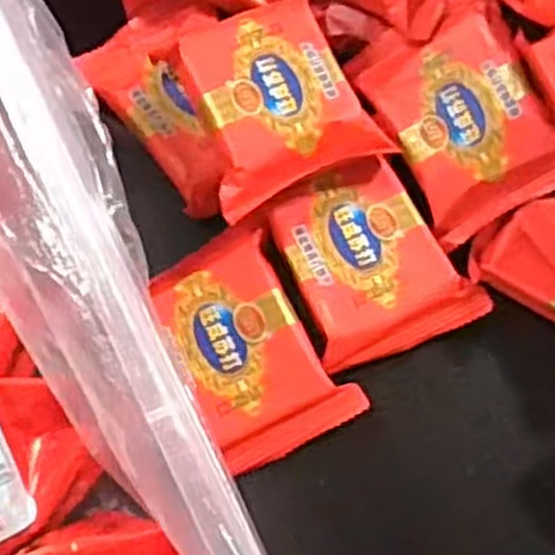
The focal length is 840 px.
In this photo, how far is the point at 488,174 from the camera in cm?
32.1

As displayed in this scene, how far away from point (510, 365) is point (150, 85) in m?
0.19

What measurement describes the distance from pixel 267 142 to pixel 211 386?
0.09 m

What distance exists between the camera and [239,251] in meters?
0.33

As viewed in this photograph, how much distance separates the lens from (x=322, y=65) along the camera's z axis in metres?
0.33

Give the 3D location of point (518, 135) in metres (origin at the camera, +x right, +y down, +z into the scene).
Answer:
(0.092, -0.054, 0.316)

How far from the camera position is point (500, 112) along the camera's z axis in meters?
0.32

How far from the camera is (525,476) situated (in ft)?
1.08

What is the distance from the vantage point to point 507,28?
0.32 meters

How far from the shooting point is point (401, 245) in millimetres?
326

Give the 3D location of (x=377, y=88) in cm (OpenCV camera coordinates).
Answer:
(4.2, -7.8, 34.7)

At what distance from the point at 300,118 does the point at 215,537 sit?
18.1 cm

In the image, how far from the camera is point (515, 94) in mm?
315

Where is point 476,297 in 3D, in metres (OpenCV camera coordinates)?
(0.079, 0.008, 0.328)

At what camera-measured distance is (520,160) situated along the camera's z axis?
31.8 centimetres
